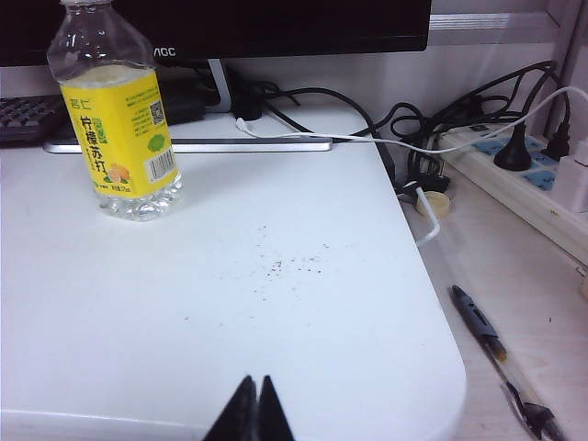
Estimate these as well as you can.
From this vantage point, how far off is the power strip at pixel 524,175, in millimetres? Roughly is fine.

423 millimetres

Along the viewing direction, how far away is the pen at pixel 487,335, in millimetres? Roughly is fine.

285 millimetres

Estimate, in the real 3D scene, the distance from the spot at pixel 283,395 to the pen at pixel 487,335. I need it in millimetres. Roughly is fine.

161 millimetres

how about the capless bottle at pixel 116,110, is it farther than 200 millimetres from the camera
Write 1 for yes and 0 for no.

1

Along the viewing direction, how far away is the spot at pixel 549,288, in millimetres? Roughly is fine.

334 millimetres

